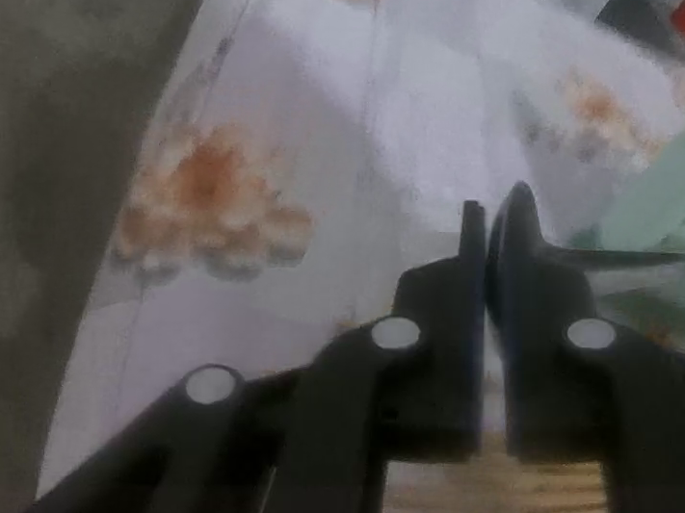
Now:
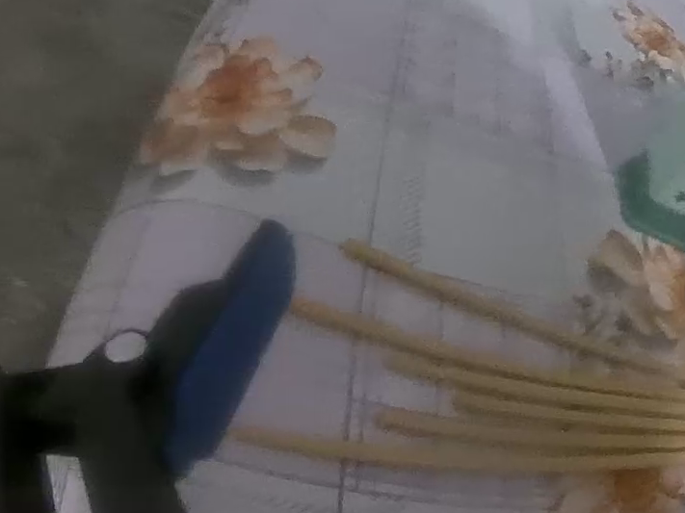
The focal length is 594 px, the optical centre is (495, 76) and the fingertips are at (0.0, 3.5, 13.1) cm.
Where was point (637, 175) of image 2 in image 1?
[586, 247]
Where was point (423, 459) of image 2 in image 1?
out of view
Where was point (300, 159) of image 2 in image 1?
[280, 252]
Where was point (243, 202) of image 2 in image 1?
[231, 296]
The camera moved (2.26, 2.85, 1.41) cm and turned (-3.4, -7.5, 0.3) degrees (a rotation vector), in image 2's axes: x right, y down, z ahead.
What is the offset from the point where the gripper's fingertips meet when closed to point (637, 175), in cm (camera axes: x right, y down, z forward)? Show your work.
In image 1: (586, 247)
Lens distortion: too large to triangulate
Depth by eye ≈ 34.3 cm
Right of the camera ≈ 8.5 cm
Down from the camera ≈ 5.9 cm
From the fingertips = (right, down, depth) - fingertips = (8.5, 5.9, 34.3) - (0.0, 3.5, 13.1) = (8.5, 2.4, 21.2) cm
Is that point where the fingertips would close? no
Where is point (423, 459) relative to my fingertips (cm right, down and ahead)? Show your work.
In image 1: out of view, so can't triangulate
Depth by eye ≈ 18.0 cm
Right of the camera ≈ -2.6 cm
Down from the camera ≈ 13.8 cm
From the fingertips = (right, down, depth) - fingertips = (-2.6, 13.8, 18.0) - (0.0, 3.5, 13.1) = (-2.6, 10.3, 4.9) cm
Is that point where the fingertips would close? no
